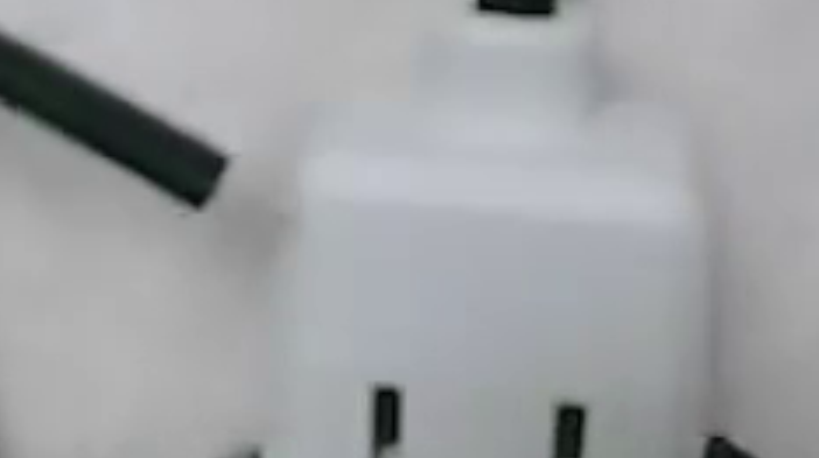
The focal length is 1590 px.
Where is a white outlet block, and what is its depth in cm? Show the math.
Position in the image: (498, 284)
Edge pixels: (281, 381), (702, 418)
Apparent size = sqrt((702 - 281)^2 + (418 - 381)^2) = 423 px
Real size: about 2.8 cm
Depth = focal length * real size / apparent size = 1590 * 2.8 / 423 = 10.5 cm
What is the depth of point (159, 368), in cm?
11.4
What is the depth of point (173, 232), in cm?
10.9
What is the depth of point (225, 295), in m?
0.112
